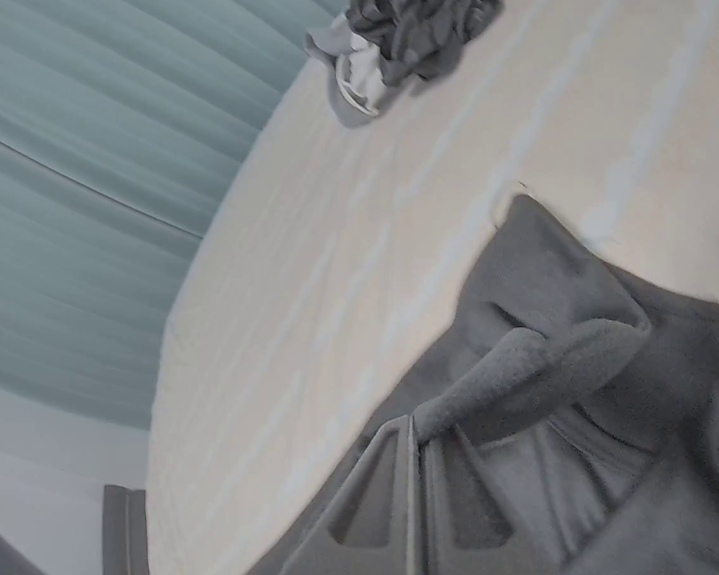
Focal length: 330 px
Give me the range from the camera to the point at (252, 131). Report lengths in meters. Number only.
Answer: 1.365
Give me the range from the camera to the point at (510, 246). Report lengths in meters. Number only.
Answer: 0.158
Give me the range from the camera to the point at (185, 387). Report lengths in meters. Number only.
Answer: 0.718
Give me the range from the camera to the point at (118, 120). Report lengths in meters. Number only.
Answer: 1.143
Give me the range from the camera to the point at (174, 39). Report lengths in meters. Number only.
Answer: 1.038
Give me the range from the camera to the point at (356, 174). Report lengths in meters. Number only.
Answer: 0.356
